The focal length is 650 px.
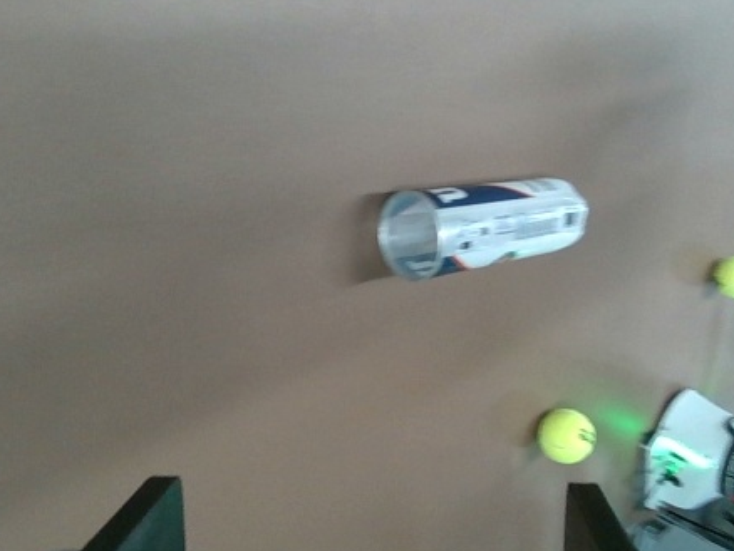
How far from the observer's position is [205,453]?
1.684 ft

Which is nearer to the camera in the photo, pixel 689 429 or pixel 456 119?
pixel 456 119

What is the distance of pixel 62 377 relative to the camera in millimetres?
431

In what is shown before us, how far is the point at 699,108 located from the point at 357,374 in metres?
0.625

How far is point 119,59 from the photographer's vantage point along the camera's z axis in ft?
1.314

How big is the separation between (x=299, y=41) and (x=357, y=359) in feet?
0.899

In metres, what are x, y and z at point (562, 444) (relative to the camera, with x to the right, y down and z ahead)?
(0.240, 0.208, 0.780)

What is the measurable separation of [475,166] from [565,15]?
186 mm

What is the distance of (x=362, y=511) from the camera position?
2.117 ft

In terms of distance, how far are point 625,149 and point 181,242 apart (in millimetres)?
561

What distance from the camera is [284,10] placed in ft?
1.494

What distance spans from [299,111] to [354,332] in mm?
199

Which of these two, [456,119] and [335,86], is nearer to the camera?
[335,86]

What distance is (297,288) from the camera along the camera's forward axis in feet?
1.727

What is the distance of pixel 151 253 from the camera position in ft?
1.461

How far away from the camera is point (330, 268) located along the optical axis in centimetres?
54.2

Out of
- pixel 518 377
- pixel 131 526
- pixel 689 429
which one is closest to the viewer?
pixel 131 526

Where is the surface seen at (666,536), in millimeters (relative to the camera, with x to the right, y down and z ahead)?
(556, 486, 1163)

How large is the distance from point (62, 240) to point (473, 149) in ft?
1.187

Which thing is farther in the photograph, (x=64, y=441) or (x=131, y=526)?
(x=64, y=441)

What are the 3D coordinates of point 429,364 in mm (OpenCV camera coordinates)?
(64, 89, 651)

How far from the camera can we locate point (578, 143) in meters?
0.708

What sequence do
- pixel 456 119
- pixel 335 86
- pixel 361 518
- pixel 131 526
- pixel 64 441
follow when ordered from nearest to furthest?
pixel 131 526 < pixel 64 441 < pixel 335 86 < pixel 456 119 < pixel 361 518
